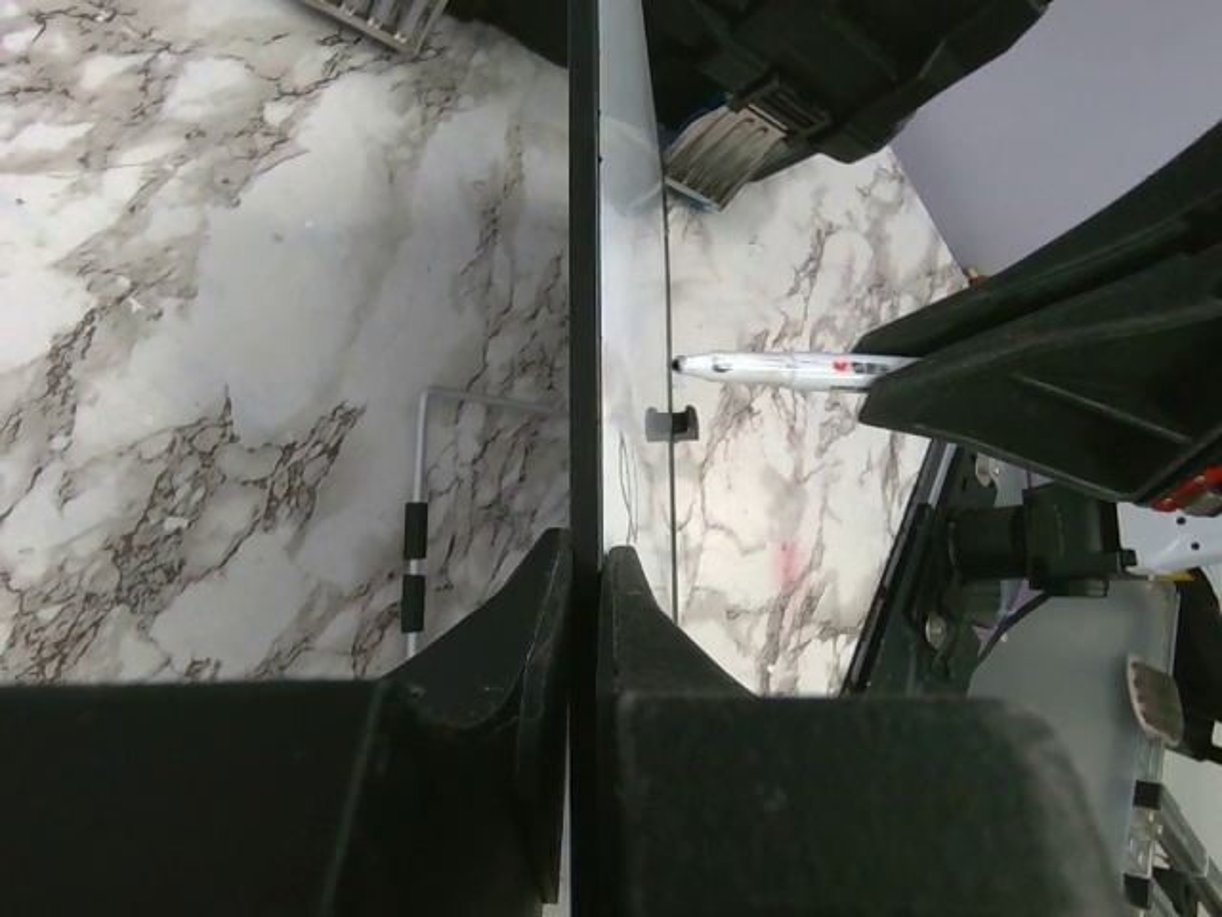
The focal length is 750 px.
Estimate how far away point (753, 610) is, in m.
0.489
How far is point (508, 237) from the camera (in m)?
0.405
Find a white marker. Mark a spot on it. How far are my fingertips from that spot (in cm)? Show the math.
Where the fingertips would meet: pixel (584, 562), depth ≈ 14.9 cm
White marker: pixel (787, 371), depth ≈ 18.6 cm
Forward = object depth - fingertip depth = 18.6 - 14.9 = 3.7 cm
Right of the fingertips ≈ 4.9 cm
Down from the fingertips ≈ -4.3 cm
Total distance = √(forward² + right² + down²) = √(3.7² + 4.9² + (-4.3)²) = 7.5 cm
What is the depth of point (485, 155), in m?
0.404
